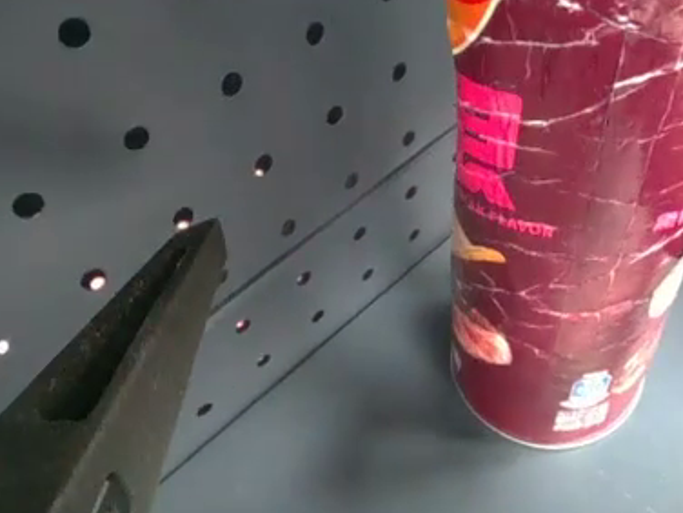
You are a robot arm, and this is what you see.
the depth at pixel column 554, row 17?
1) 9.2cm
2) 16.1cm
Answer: 1
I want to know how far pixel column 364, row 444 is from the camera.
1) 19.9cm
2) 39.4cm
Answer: 1
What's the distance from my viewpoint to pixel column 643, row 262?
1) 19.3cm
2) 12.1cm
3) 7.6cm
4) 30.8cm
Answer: 2
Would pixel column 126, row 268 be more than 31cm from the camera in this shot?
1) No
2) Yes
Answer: 1
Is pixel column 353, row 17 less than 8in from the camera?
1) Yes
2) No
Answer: 1
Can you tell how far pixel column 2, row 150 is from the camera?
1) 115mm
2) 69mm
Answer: 1
